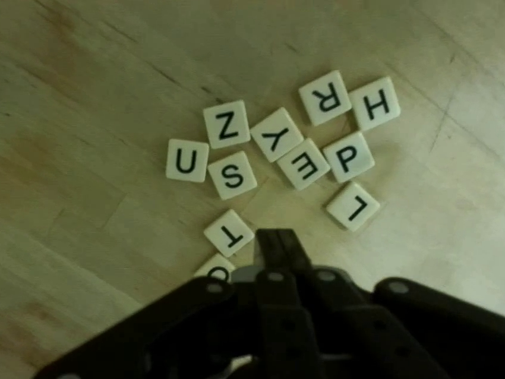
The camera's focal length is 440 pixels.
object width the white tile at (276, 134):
19 millimetres
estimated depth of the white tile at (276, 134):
199 millimetres
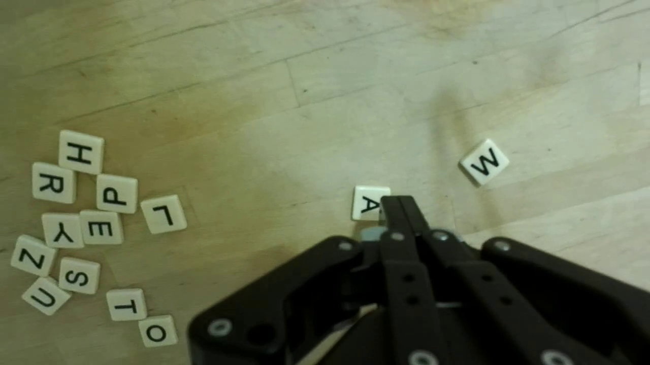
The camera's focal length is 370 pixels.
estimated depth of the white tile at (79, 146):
180 millimetres
